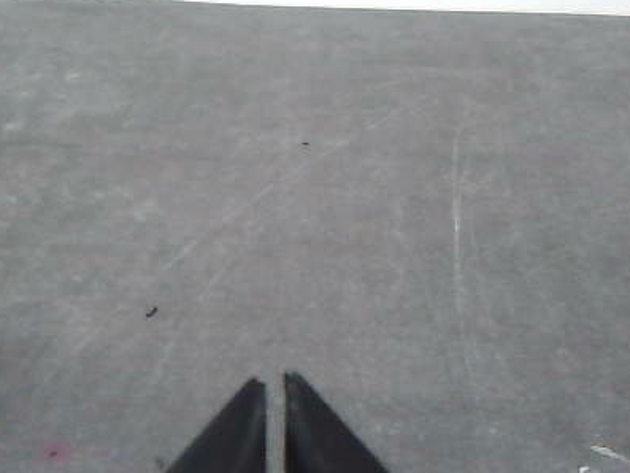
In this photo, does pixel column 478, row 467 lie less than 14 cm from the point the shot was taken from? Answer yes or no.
No.
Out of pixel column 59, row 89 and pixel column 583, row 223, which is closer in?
Pixel column 583, row 223.
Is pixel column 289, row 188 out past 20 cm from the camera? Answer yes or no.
Yes.
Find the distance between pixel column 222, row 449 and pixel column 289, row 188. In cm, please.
31.5 cm.
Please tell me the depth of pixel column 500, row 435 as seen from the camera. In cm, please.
26.9 cm.
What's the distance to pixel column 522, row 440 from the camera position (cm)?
26.8 cm.
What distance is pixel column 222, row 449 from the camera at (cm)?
9.7 cm.
